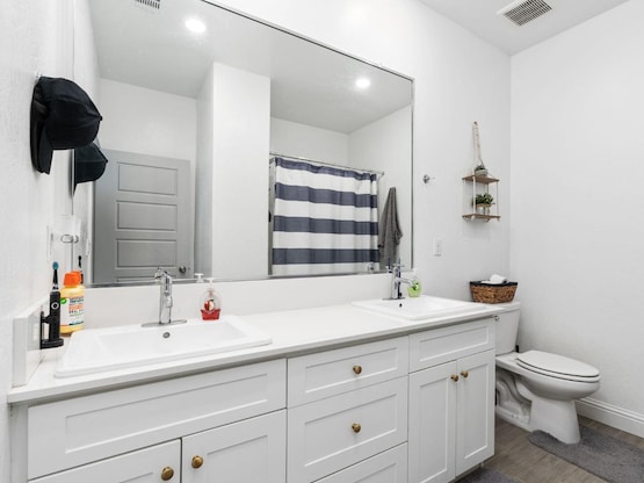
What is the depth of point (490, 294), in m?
2.49
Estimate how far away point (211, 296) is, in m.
1.45
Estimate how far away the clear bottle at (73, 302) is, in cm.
116.4
